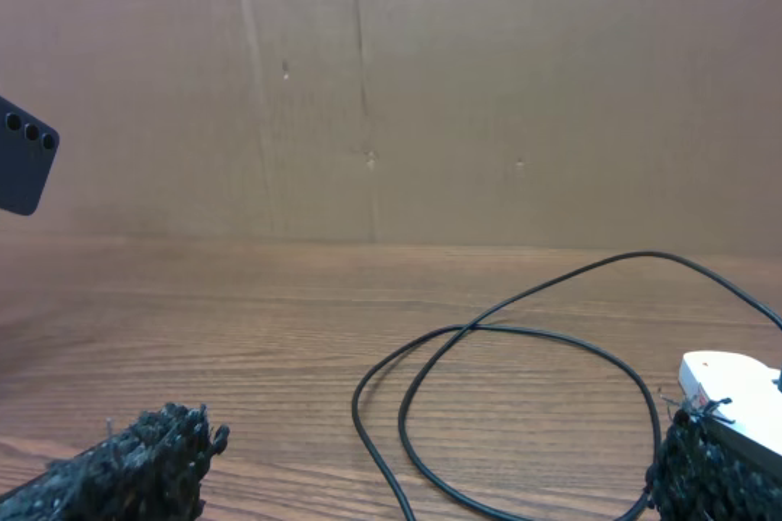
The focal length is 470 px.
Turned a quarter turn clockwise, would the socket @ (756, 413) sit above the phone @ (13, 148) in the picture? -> no
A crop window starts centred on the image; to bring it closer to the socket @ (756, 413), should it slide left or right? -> right
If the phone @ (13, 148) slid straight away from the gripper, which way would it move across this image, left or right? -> left
